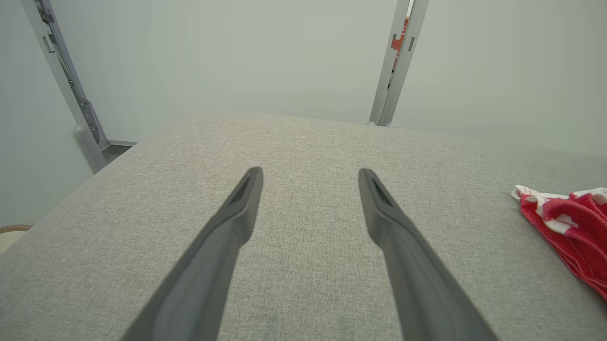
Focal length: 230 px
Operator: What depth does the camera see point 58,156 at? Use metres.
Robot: 0.543
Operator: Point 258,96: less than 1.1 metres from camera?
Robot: yes
